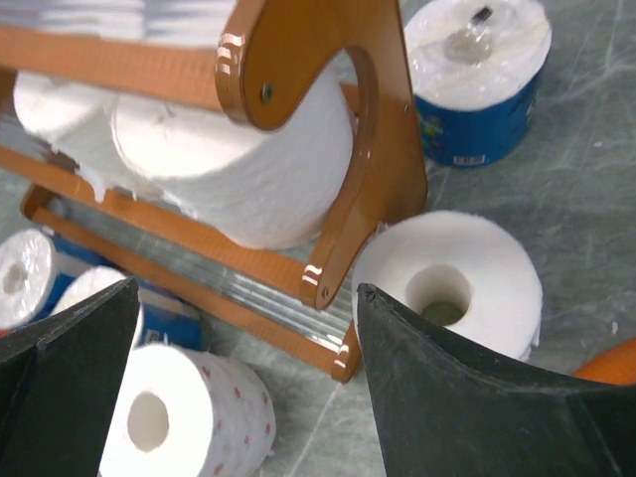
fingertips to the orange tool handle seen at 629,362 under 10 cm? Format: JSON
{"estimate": false}

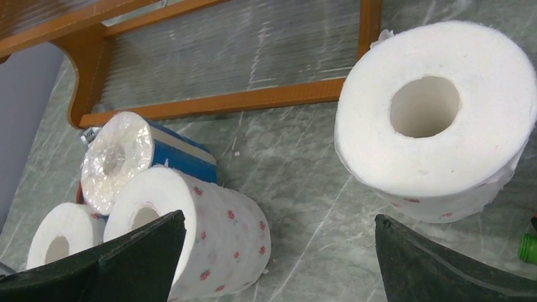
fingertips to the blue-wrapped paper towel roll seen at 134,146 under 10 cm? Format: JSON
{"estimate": false}

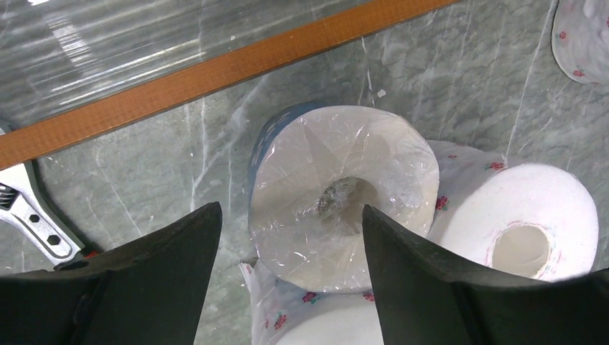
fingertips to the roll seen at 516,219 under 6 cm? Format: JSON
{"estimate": false}

